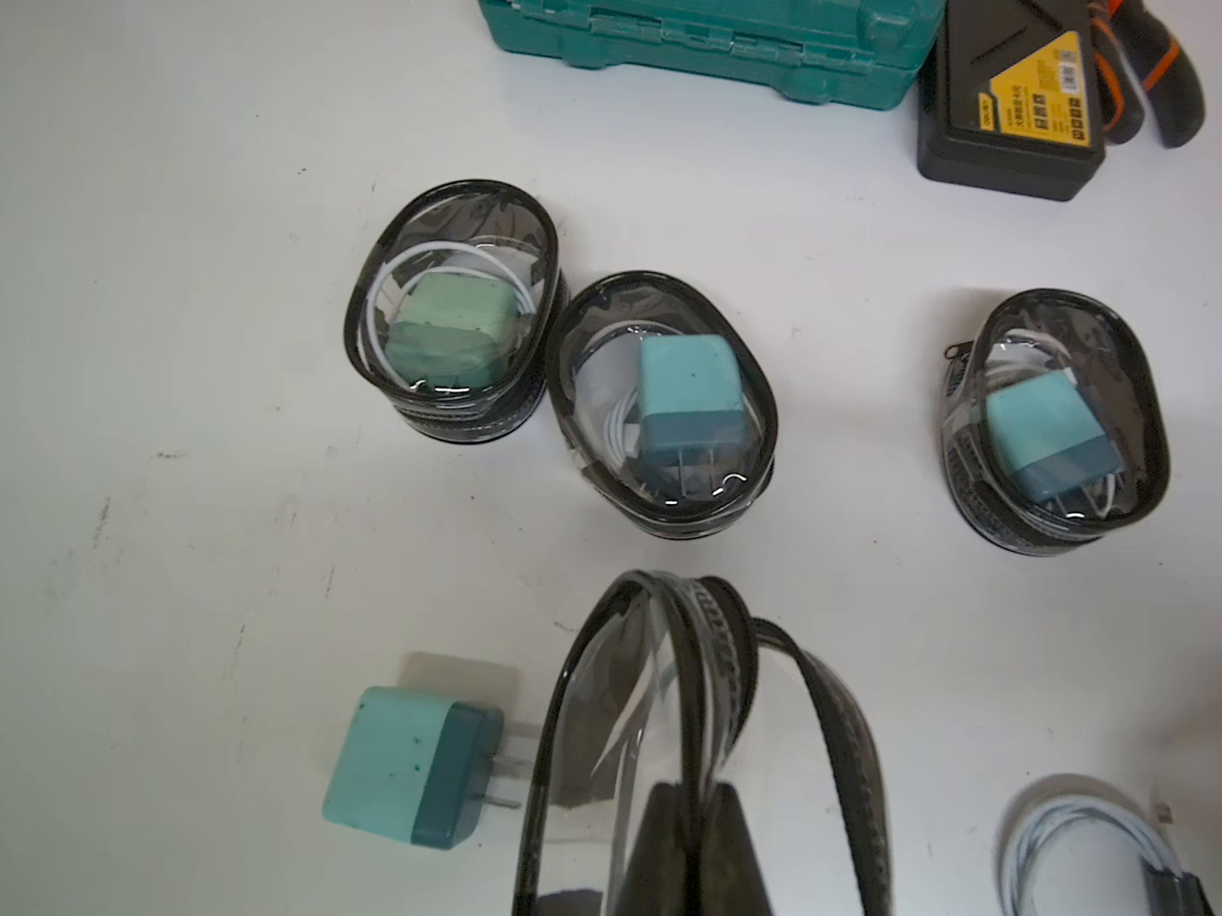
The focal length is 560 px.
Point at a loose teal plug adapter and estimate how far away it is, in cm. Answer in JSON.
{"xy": [408, 779], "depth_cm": 17.9}
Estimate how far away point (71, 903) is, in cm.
18.6
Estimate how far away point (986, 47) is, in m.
0.30
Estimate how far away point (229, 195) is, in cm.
27.5
